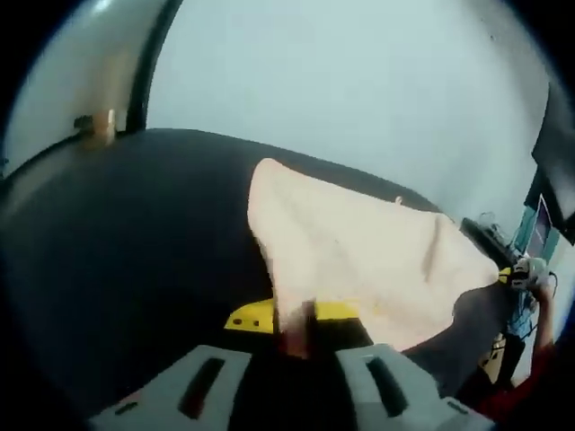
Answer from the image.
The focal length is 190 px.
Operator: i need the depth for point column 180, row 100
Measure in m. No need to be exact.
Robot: 0.48
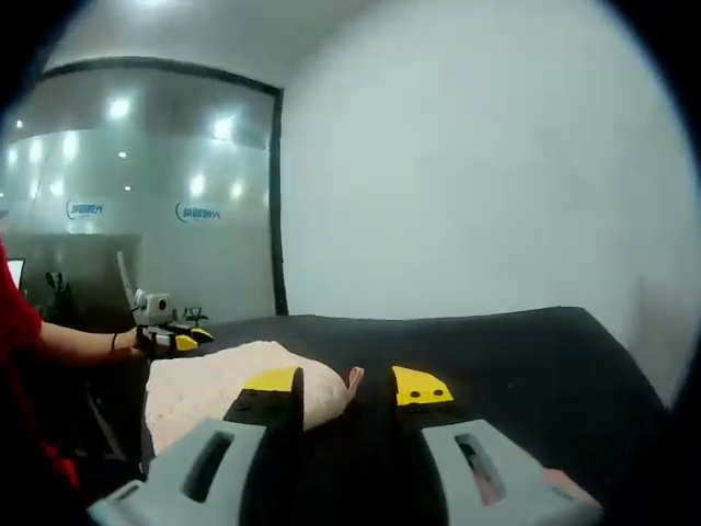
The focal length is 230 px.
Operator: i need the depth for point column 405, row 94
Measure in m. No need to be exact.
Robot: 0.67
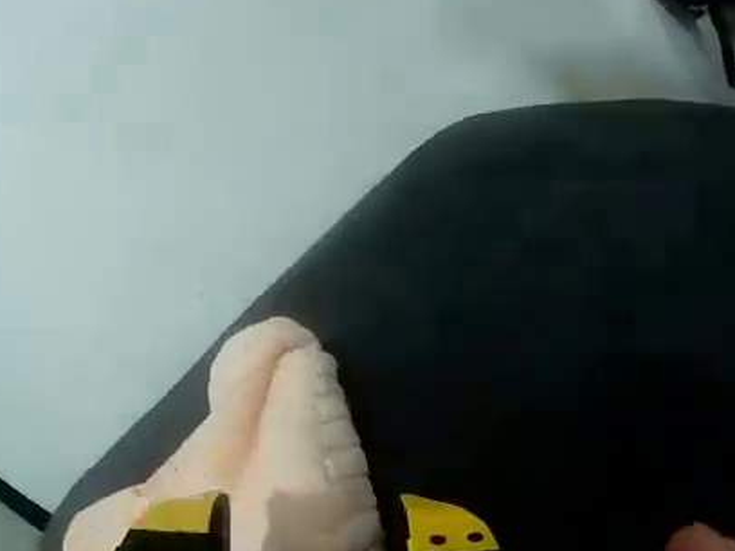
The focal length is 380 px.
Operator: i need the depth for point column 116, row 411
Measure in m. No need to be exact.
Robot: 0.56
